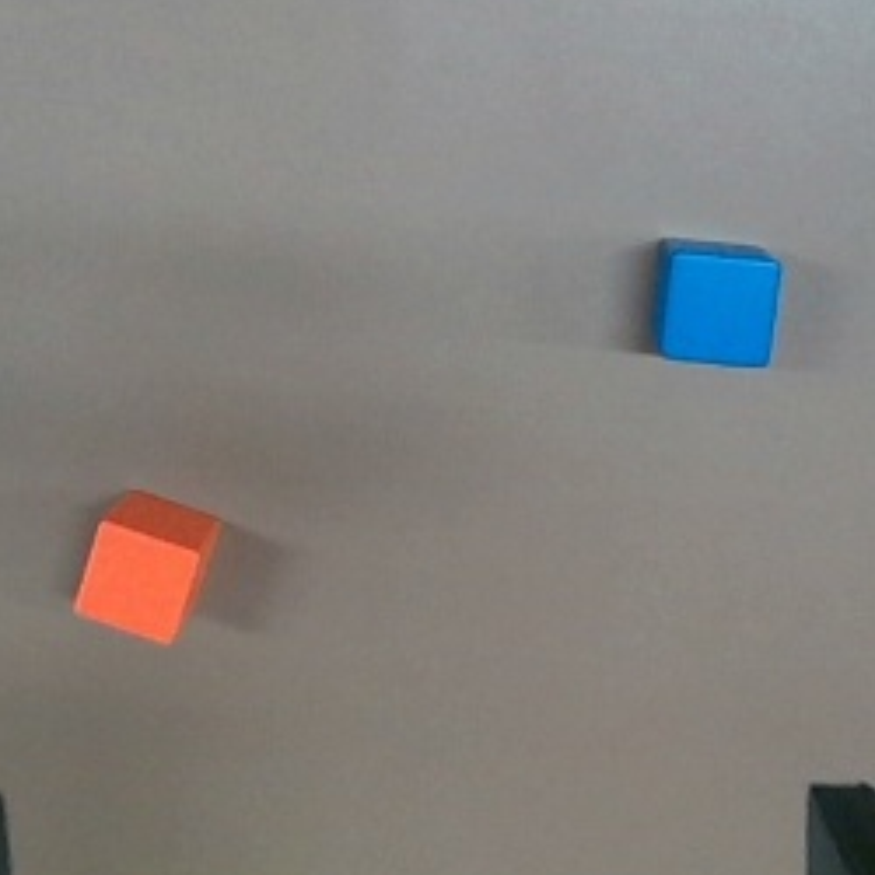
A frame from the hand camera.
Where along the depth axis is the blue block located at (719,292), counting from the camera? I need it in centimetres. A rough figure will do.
60 cm

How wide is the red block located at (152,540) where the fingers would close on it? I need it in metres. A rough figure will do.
0.05 m

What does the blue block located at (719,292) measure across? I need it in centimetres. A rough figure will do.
5 cm

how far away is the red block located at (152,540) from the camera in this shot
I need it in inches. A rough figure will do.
25 in

